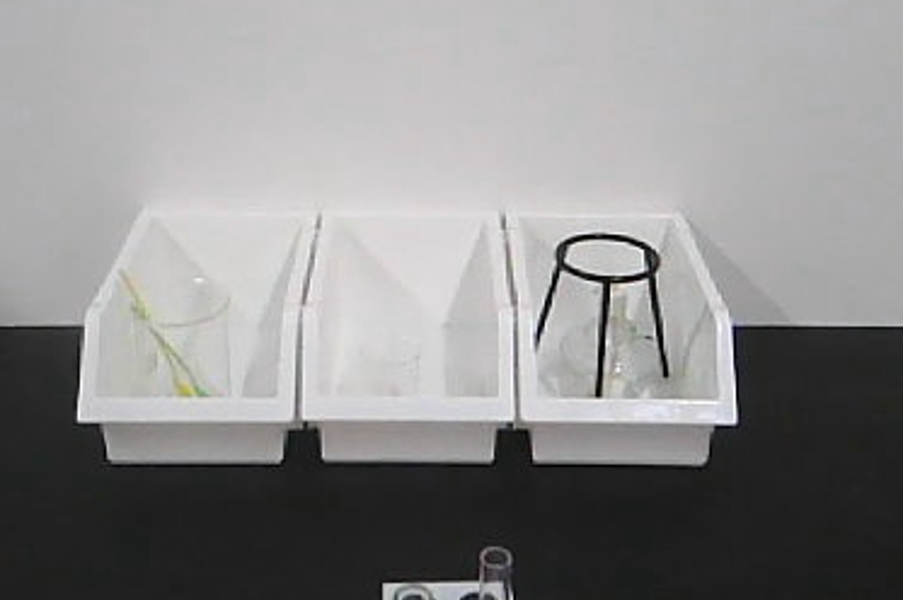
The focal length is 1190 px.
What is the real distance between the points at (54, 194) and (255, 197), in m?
0.175
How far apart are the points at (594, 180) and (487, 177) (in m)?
0.092
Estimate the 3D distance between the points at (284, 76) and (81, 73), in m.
0.170
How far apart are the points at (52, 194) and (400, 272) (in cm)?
31.2
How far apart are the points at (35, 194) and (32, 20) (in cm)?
15.3
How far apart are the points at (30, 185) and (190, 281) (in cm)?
16.2
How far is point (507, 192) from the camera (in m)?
1.037
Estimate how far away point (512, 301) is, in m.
0.889
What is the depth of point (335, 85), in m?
1.002
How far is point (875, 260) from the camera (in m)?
1.070
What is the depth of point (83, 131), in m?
1.013
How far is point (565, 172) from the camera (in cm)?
102.6
